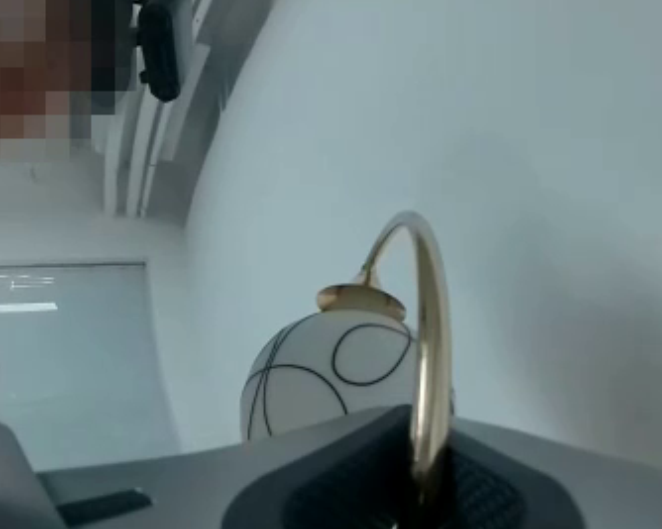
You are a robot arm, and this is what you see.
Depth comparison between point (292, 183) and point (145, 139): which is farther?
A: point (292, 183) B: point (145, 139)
B
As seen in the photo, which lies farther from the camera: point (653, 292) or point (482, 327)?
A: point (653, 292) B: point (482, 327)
B
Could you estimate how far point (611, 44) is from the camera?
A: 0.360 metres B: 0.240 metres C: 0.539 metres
B
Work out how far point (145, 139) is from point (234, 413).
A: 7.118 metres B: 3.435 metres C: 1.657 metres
C
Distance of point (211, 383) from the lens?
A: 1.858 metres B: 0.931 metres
A
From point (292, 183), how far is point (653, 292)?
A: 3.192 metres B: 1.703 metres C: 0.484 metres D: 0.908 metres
D
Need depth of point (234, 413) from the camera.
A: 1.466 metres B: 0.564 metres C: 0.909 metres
A
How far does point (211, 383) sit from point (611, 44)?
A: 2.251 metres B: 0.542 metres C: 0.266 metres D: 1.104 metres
A
